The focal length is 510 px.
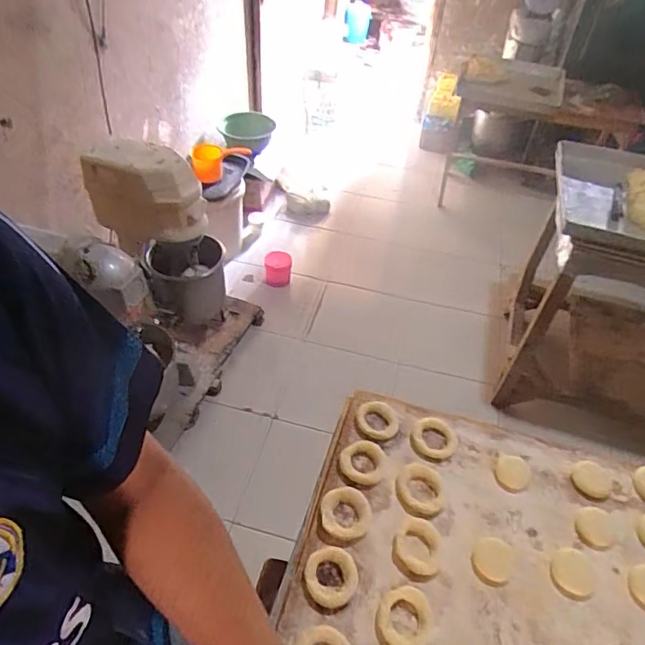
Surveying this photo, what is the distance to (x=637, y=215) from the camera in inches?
65.00

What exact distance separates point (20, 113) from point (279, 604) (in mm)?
1432

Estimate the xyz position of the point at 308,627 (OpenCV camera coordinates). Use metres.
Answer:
(-0.016, 0.337, 0.566)

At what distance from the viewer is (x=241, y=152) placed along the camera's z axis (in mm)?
2238

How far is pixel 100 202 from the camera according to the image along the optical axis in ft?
5.18

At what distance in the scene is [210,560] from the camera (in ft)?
1.45

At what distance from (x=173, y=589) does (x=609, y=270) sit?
1517 mm

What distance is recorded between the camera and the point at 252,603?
1.429 feet

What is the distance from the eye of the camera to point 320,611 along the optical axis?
582 mm

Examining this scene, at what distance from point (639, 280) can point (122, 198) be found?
1579 millimetres

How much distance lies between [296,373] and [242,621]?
1.57 meters

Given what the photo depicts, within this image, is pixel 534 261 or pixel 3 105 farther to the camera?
pixel 534 261

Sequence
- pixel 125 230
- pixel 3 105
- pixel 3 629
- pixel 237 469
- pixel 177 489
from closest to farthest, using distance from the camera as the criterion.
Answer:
1. pixel 3 629
2. pixel 177 489
3. pixel 3 105
4. pixel 125 230
5. pixel 237 469

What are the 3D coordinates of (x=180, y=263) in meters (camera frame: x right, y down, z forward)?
(-0.476, -0.199, 1.720)

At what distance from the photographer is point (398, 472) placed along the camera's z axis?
701 mm

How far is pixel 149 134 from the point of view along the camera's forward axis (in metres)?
2.02

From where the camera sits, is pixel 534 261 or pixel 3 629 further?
pixel 534 261

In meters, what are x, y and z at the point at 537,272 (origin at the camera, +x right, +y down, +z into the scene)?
(0.908, -0.212, 2.161)

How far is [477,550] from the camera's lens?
24.97 inches

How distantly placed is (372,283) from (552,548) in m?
2.21

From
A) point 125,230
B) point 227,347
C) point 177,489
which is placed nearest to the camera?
point 177,489

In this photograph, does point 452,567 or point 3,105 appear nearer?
point 452,567

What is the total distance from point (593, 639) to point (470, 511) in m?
0.18
